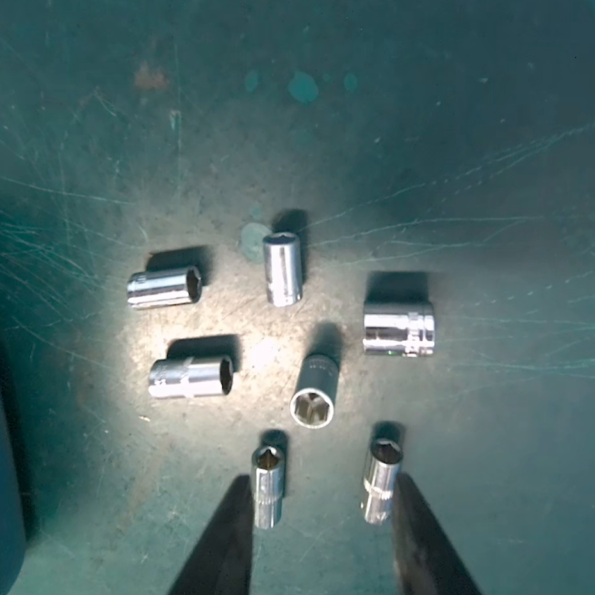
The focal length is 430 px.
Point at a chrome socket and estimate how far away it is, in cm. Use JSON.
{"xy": [181, 378], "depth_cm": 14.4}
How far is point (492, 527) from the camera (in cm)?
16.1
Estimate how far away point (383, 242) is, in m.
0.133
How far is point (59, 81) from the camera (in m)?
0.129
